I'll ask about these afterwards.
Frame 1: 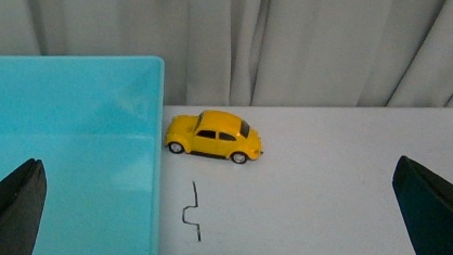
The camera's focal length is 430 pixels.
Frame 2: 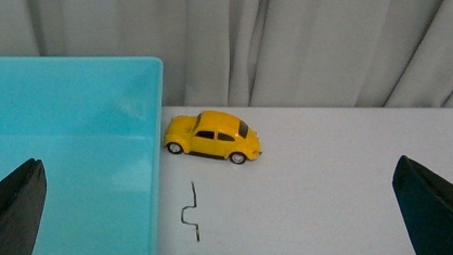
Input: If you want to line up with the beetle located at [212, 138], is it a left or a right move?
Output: right
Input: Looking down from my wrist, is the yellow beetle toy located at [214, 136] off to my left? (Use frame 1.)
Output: No.
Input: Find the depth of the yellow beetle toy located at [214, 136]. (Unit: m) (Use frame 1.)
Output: 0.457
